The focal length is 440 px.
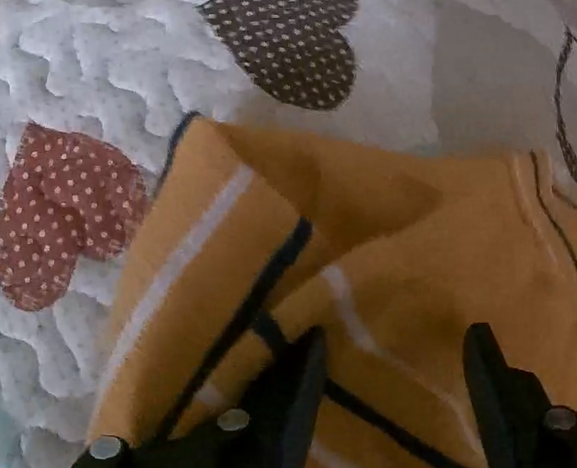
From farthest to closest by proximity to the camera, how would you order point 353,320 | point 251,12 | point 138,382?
point 251,12, point 353,320, point 138,382

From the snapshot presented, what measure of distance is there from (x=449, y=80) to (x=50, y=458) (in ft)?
0.699

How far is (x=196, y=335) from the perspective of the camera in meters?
0.099

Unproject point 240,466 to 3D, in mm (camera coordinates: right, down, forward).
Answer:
(-11, 42, 73)

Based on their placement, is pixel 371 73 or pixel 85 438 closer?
pixel 85 438

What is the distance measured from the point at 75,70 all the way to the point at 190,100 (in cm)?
4.6

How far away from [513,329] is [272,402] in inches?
3.80

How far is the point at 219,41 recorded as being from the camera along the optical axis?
15.6 centimetres

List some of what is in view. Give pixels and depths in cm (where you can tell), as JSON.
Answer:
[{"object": "dark dotted heart", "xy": [291, 33], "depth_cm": 16.5}, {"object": "red dotted heart", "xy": [63, 211], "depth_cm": 12.7}, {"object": "white quilt", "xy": [5, 41]}]

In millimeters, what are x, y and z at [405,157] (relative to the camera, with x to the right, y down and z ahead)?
(39, -26, 142)

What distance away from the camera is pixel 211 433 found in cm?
7.9

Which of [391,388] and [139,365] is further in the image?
[391,388]

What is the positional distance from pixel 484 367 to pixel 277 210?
6.2 cm

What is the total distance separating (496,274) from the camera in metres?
0.138

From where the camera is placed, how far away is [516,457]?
6.5 centimetres

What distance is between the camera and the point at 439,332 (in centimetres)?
12.9

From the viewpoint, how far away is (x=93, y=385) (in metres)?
0.116

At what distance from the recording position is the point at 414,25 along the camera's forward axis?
0.184 m
